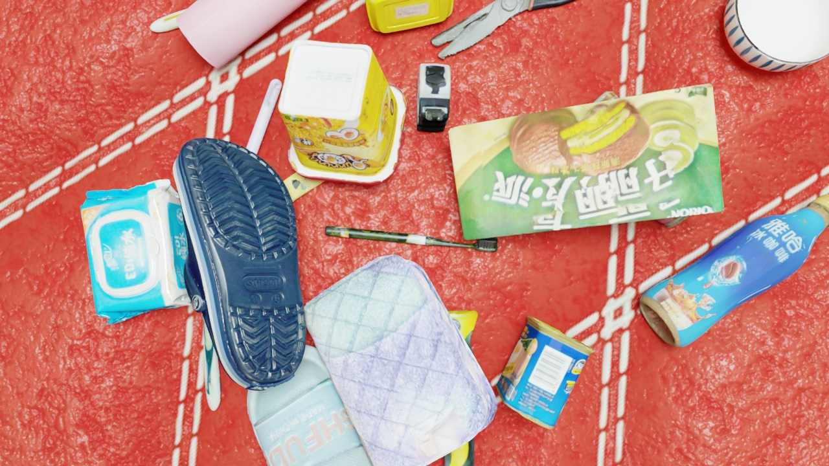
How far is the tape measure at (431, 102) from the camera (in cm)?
61.8
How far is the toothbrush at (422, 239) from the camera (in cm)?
63.3
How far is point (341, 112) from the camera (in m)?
0.521
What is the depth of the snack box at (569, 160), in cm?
57.2
